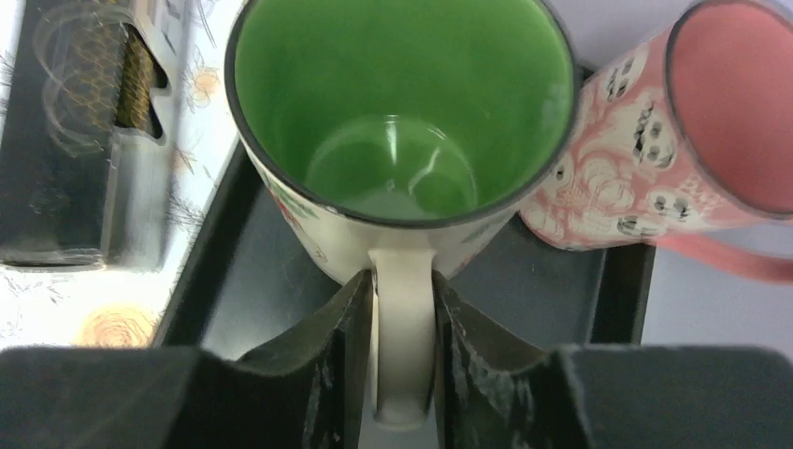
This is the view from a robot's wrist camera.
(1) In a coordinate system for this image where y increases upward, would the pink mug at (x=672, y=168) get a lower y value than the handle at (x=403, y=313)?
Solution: no
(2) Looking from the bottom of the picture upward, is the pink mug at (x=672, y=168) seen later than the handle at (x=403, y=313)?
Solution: yes
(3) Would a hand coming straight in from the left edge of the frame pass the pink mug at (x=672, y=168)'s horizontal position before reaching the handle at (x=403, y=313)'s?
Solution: no
